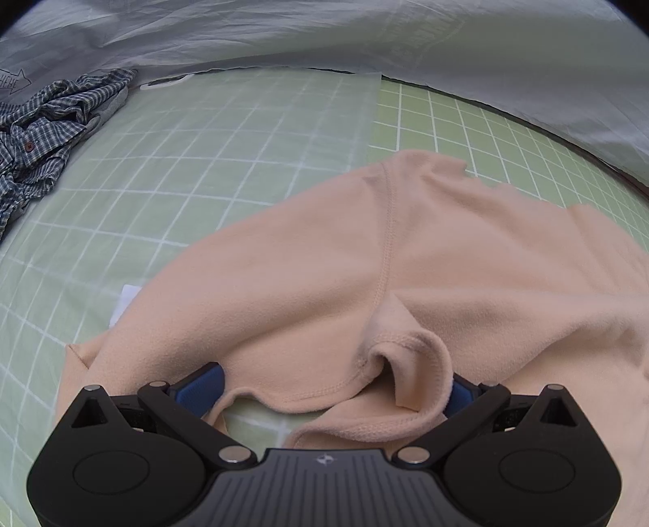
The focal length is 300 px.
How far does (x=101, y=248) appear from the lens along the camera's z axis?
0.19 meters

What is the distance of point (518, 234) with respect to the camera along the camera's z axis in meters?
0.18

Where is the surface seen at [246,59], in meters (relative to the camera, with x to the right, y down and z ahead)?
(-0.106, -0.319, 0.318)

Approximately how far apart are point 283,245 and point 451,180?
135mm

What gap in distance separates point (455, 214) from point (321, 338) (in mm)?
125

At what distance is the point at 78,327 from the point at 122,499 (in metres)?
0.17

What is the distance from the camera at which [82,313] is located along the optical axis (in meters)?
0.16

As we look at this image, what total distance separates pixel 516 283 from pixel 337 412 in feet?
0.43

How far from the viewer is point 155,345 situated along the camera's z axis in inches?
4.57

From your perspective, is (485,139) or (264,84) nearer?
(485,139)

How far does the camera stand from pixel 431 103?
29.8cm

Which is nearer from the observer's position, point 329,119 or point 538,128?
point 329,119

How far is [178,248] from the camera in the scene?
0.19 metres

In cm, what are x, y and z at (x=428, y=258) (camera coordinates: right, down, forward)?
(6.0, -1.8, 16.4)

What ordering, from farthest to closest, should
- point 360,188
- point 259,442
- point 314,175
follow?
point 314,175 → point 360,188 → point 259,442

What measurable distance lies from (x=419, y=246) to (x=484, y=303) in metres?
0.05

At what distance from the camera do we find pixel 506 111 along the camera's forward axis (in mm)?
302

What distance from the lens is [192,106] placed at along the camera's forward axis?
0.28 m

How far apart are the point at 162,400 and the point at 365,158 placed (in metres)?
0.23

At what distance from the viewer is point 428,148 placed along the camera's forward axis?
0.25m

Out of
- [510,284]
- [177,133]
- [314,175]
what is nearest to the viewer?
[510,284]

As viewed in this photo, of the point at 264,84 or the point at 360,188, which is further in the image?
the point at 264,84

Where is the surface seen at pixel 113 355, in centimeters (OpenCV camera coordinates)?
(-9.5, 3.0, 11.1)
